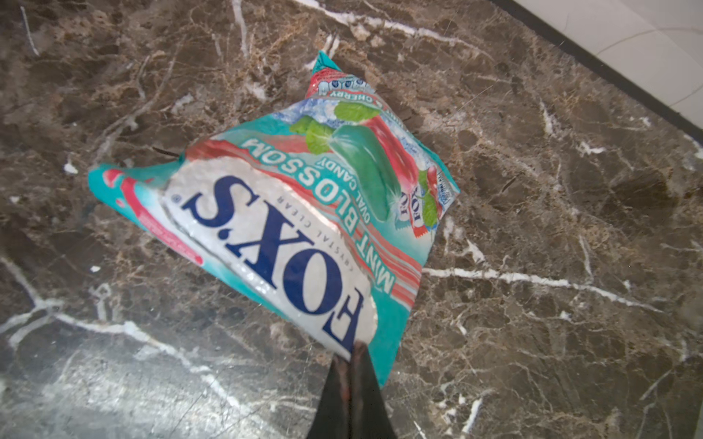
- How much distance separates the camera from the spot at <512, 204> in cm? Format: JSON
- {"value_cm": 19.9}
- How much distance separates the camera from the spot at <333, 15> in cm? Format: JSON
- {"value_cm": 17.6}
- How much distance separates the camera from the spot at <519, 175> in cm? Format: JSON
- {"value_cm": 20.1}
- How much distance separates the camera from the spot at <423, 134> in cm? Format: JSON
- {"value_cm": 18.6}
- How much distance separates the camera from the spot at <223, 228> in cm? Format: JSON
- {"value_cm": 7.7}
